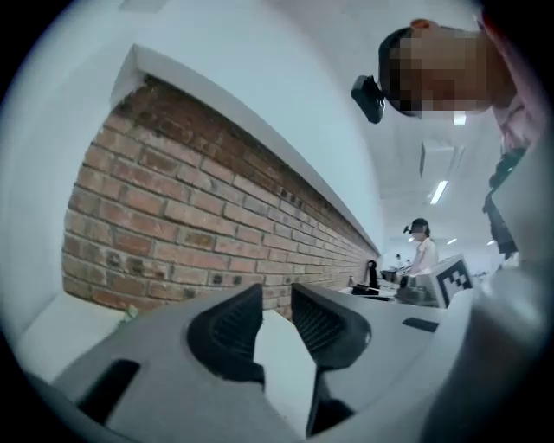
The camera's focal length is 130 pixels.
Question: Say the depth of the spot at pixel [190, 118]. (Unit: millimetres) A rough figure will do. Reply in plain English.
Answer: Roughly 321 millimeters.

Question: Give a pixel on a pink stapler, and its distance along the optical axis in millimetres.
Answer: I can't spot any pink stapler.

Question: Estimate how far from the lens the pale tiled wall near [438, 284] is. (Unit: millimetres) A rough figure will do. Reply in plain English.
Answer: There isn't a pale tiled wall in this view.

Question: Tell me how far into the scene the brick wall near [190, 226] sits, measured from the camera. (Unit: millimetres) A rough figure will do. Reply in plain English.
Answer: Maybe 353 millimeters.

